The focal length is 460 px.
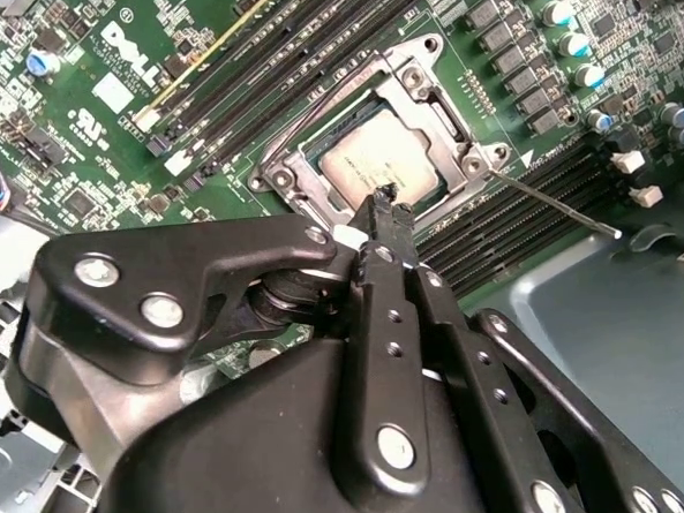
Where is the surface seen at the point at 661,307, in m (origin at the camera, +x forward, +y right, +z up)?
(0.174, 0.124, -0.020)

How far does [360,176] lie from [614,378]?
12.7 cm

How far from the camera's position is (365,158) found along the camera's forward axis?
0.20m

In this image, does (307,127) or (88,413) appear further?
(307,127)

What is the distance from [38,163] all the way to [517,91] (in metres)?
0.21

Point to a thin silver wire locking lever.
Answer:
[556, 202]

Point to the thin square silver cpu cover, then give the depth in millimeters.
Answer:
[437, 107], 188 millimeters

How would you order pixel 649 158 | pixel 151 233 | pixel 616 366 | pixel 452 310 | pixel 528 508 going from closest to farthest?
pixel 528 508 < pixel 151 233 < pixel 452 310 < pixel 616 366 < pixel 649 158

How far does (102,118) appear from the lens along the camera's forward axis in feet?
0.64

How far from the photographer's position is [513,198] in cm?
20.8

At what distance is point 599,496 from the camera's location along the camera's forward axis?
0.08 m

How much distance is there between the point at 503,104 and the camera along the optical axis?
19.1 cm

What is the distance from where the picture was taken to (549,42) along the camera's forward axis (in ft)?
0.59

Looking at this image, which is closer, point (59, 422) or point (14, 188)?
point (59, 422)

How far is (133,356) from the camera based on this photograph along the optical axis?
2.62 inches

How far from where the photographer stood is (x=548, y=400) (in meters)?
0.10

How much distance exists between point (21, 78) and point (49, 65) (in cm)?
1.9

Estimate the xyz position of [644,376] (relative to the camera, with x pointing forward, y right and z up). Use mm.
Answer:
(160, 108, -43)

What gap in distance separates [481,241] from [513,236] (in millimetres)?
15
